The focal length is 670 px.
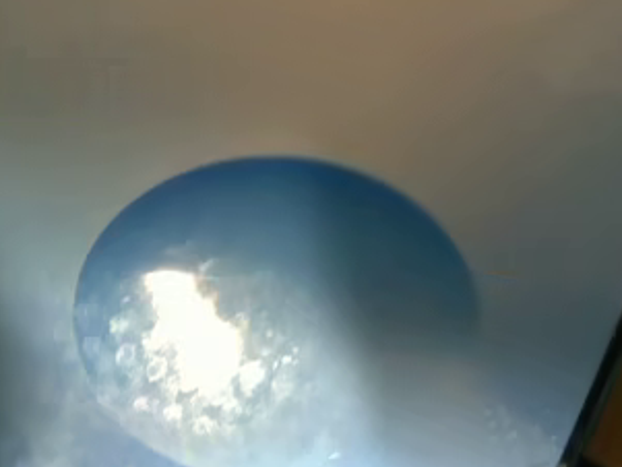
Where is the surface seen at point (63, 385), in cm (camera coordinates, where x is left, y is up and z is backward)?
(3.1, -1.9, -8.0)

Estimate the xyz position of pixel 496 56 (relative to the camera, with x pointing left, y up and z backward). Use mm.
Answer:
(-17, 16, -64)

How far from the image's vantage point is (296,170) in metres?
0.068

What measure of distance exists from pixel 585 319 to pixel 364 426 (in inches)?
1.13

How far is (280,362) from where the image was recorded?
3.10 inches

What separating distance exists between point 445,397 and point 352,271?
0.021 metres

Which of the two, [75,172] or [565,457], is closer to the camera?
[75,172]

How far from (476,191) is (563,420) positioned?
0.114ft

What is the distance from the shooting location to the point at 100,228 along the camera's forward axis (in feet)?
0.232

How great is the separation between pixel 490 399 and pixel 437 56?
0.140ft

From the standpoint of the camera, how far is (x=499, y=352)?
80mm

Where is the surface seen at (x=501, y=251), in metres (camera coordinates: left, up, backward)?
(-0.020, -0.002, -0.074)

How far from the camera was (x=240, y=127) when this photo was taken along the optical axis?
6.6cm

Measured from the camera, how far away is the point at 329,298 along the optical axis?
7.5 cm

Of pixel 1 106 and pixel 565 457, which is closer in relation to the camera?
pixel 1 106

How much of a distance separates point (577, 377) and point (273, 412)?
37 millimetres

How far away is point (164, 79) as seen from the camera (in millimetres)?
64

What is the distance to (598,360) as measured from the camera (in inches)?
3.23

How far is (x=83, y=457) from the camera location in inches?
3.37
